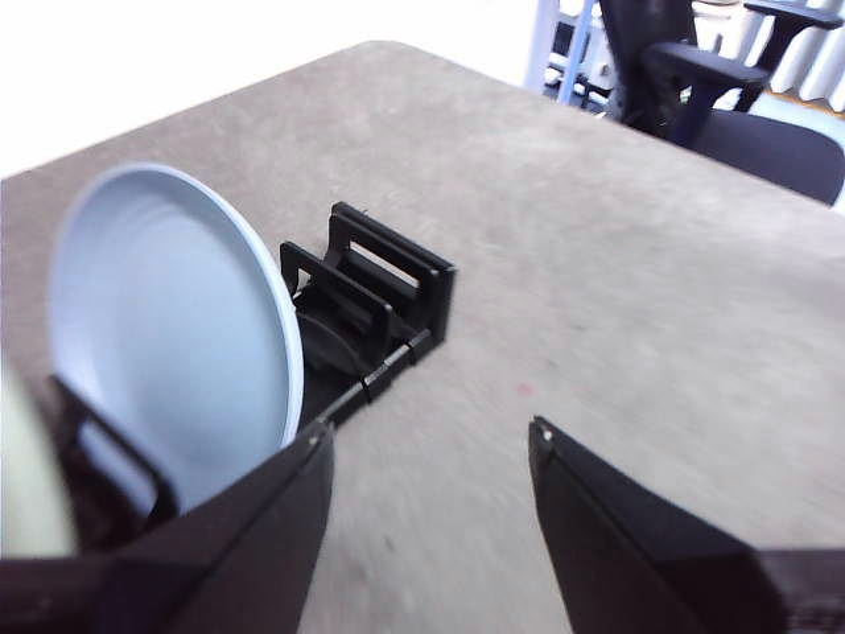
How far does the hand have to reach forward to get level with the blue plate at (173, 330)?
20.6 centimeters

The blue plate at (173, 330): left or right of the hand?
left

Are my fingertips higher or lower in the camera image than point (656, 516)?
higher

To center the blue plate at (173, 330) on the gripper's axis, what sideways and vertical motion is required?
left 14.9 centimeters / down 5.6 centimeters

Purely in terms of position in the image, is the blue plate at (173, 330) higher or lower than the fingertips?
higher

